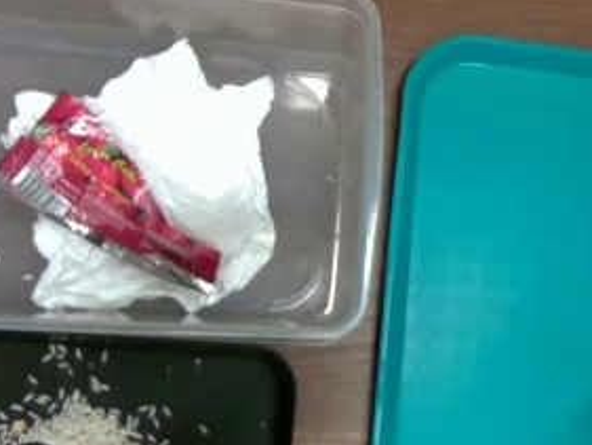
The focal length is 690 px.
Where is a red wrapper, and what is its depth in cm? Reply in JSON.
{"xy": [66, 167], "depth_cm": 37.7}
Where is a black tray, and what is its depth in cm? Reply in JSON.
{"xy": [226, 384], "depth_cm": 42.3}
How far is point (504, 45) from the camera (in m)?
0.468
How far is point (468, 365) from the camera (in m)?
0.449
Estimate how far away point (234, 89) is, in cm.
42.7
